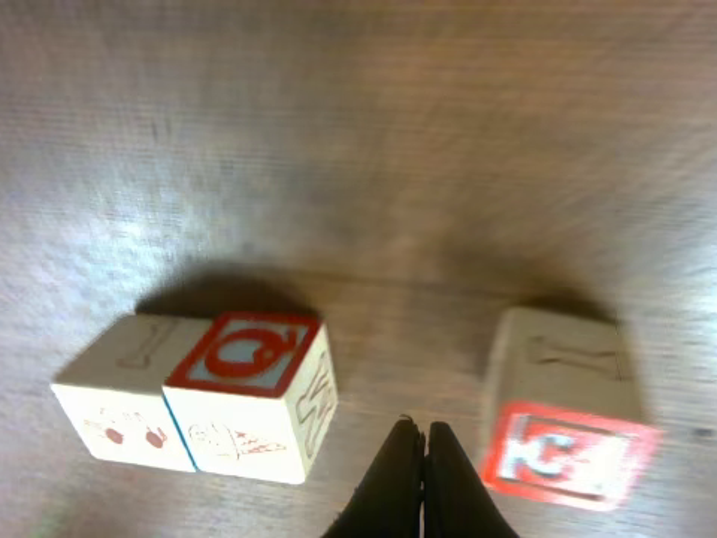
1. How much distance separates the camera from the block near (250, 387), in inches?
4.3 inches.
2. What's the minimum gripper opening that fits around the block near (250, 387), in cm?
4.5 centimetres.
